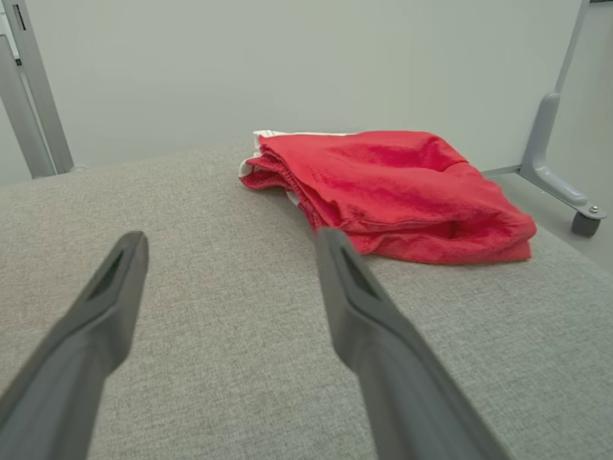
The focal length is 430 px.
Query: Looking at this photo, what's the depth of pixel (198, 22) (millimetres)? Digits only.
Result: 623
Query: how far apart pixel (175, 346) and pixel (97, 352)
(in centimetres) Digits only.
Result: 16.1
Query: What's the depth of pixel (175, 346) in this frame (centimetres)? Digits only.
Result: 22.6
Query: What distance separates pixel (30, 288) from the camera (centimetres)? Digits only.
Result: 25.0
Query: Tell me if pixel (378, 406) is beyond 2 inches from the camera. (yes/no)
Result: Yes.
